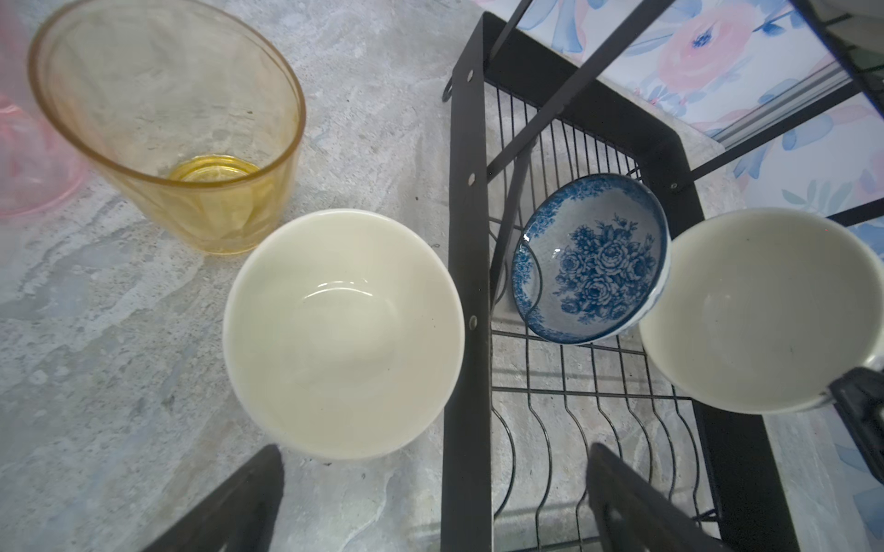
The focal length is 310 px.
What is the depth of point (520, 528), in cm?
21.8
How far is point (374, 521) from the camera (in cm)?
18.3
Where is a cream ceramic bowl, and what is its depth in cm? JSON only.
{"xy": [345, 315], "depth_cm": 20.8}
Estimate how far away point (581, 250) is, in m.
0.264
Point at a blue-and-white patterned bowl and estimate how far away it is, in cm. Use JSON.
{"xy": [596, 232], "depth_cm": 25.3}
